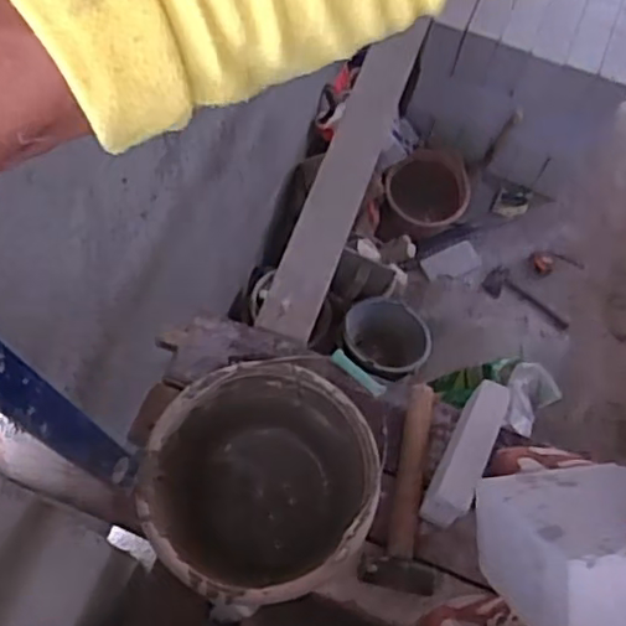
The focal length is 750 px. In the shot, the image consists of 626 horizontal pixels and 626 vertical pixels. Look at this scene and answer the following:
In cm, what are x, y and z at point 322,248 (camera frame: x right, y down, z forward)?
(1.7, -11.2, 129.7)

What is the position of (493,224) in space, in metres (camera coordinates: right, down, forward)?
(0.646, -0.314, 2.689)

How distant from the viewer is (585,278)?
2.65m

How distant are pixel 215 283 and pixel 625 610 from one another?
5.777ft

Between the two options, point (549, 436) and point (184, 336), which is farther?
point (549, 436)

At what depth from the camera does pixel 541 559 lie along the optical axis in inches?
23.97

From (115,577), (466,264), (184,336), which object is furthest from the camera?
(466,264)

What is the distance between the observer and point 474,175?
99.03 inches

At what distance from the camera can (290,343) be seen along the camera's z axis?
3.834 feet

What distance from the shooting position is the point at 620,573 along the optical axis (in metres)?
0.57

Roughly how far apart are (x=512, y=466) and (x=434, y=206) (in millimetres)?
1514

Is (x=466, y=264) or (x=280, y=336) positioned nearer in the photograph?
(x=280, y=336)

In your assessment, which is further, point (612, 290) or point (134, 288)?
point (612, 290)

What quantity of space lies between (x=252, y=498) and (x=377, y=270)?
1.16 metres

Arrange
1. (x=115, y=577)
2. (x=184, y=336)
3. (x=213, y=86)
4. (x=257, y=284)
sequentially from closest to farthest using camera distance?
(x=213, y=86) < (x=184, y=336) < (x=115, y=577) < (x=257, y=284)

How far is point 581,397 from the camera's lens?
2.42 metres

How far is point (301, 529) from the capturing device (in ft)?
3.30

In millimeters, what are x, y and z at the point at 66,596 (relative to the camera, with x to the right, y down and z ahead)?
(-547, 630, 1629)

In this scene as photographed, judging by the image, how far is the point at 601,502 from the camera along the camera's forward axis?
67.4 centimetres

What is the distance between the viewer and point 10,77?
222 mm

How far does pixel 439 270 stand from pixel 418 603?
167.1cm

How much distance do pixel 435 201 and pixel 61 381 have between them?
1.54m

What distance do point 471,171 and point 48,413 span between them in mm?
1997
